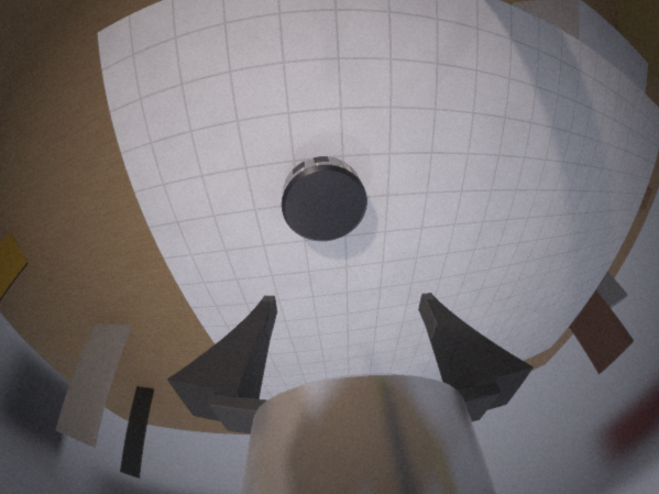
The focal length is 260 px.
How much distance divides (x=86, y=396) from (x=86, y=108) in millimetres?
1778

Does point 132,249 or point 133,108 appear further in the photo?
point 132,249

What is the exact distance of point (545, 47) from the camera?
0.175 meters

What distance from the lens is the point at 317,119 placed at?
230 millimetres

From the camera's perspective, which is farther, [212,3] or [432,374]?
[432,374]

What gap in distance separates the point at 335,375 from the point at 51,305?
2.725 metres

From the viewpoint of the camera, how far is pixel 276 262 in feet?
1.077

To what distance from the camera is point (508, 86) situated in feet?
0.697

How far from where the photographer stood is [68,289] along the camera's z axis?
1.312 m

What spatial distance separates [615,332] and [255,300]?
5.221 ft

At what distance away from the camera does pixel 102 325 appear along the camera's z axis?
5.071 ft

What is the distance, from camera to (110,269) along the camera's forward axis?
1261mm

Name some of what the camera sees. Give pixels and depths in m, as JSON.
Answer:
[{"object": "can", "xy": [323, 199], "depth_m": 0.245}]

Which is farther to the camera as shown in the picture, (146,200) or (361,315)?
(361,315)

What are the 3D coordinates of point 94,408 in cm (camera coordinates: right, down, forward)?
(-154.9, 104.6, 97.8)

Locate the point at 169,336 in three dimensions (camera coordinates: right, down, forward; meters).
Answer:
(-1.239, 0.685, 1.693)

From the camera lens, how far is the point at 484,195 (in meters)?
0.300

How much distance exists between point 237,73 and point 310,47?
0.231 ft
